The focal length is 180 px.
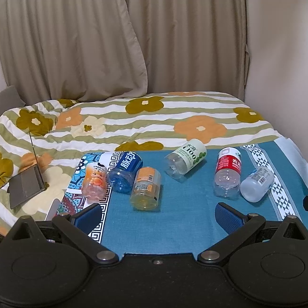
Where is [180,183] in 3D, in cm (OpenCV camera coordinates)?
(6.4, 7.0, 42.0)

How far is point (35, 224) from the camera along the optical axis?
0.247 ft

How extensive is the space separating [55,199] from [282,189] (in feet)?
1.85

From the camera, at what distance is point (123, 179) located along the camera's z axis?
386 millimetres

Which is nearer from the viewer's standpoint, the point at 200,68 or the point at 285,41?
the point at 285,41

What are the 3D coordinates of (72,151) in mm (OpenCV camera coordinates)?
(-439, -19, 882)

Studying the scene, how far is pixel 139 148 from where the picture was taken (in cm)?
84.9

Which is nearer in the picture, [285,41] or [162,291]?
[162,291]

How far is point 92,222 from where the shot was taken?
0.12 metres

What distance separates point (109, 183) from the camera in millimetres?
403

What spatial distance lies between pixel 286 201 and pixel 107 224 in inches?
16.72

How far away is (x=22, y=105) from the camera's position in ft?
4.31

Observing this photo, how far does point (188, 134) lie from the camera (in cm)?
89.9

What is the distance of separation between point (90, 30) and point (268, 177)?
4.774 ft

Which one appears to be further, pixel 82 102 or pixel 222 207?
pixel 82 102

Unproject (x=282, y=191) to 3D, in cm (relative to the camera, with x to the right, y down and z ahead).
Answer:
(32.7, 9.2, 35.6)

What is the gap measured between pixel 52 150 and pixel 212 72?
1373mm

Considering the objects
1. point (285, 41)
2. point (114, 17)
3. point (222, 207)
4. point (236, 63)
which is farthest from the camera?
point (236, 63)

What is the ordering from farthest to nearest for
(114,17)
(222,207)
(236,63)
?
(236,63), (114,17), (222,207)

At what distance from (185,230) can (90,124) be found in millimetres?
966

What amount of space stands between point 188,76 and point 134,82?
0.46 m

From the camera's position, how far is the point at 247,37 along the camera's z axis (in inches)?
42.61

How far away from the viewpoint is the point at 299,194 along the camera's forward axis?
0.34 metres
